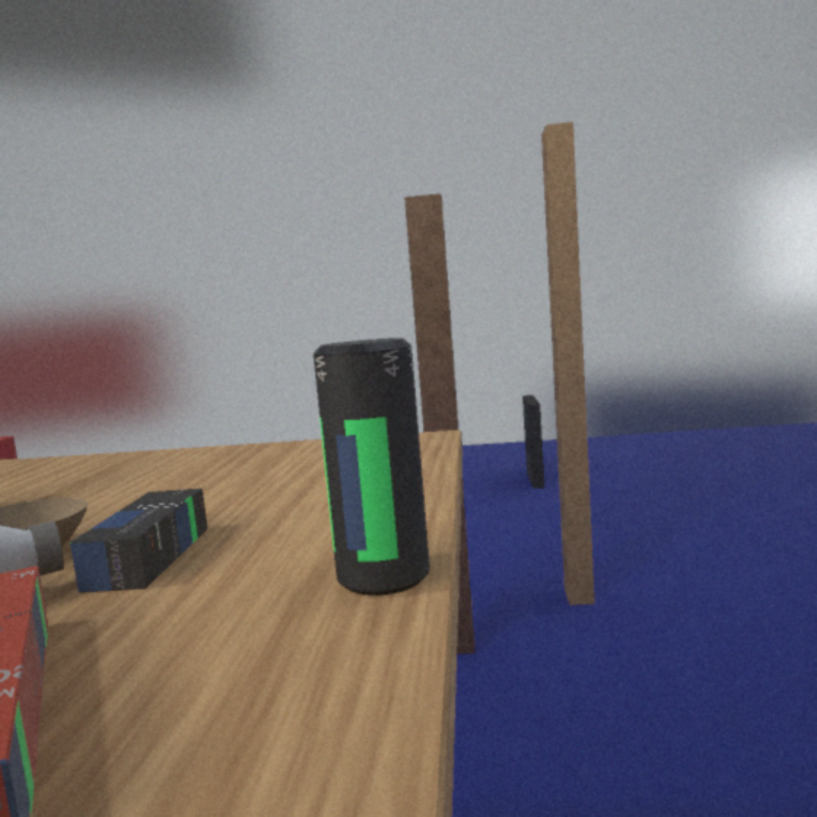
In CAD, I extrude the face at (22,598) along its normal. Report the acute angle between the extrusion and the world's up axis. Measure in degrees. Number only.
0
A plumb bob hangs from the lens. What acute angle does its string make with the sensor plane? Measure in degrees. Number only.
9
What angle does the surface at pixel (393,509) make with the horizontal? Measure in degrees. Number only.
90
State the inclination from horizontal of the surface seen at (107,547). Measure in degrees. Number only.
89
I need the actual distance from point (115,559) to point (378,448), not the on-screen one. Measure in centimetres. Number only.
17.6
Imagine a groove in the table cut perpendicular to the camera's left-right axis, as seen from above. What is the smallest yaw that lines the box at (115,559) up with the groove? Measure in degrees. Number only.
4
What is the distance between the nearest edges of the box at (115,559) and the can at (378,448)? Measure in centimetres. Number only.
11.4
